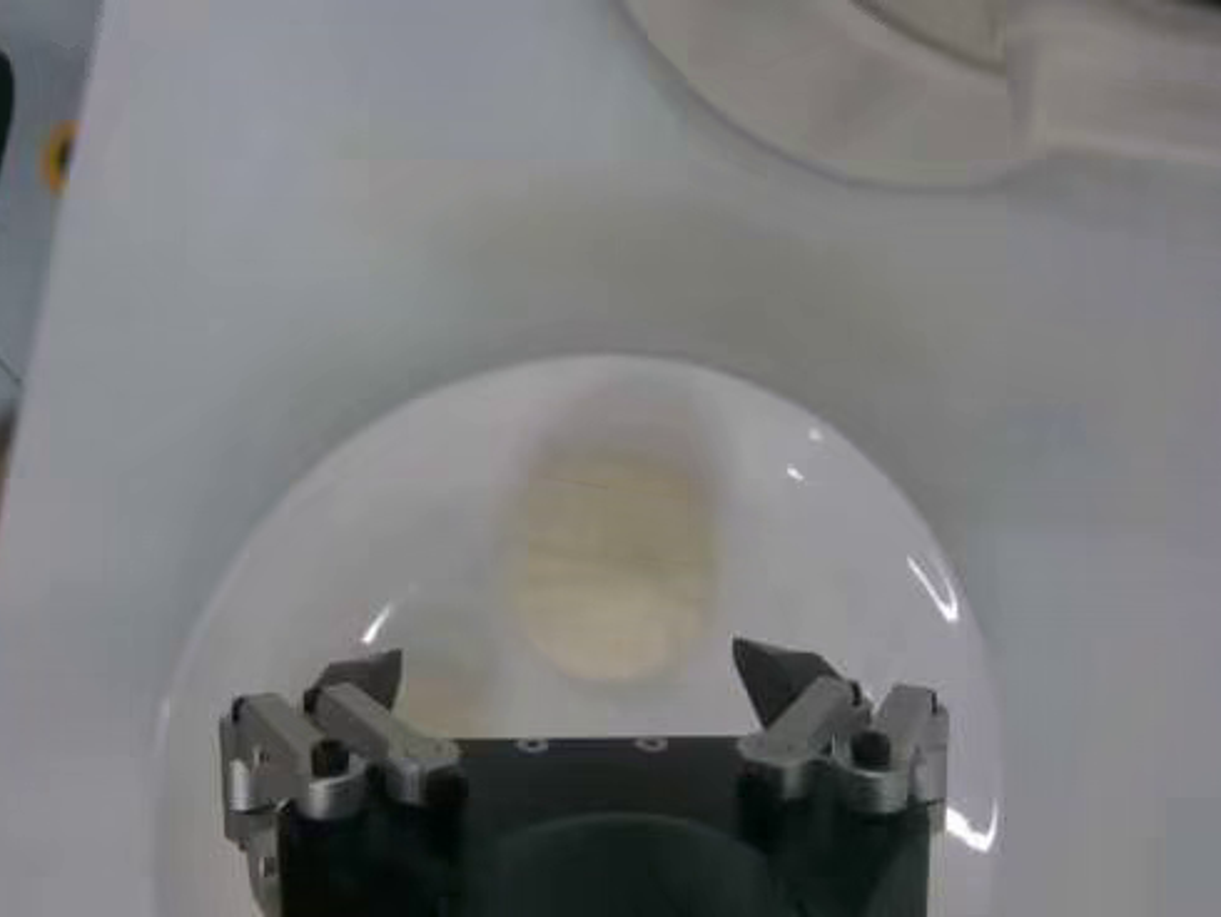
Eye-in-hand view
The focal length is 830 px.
width of the baozi in scene: 8.0 cm
viewer distance to the baozi: 31.2 cm
